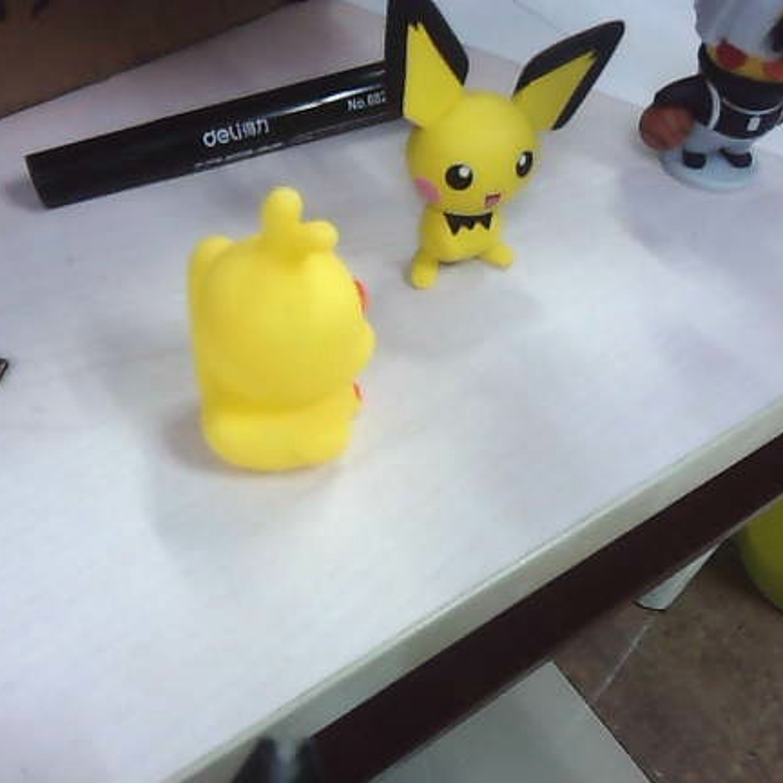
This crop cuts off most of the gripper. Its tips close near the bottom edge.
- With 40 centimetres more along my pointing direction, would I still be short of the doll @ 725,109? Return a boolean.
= False
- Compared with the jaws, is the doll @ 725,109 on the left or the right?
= right
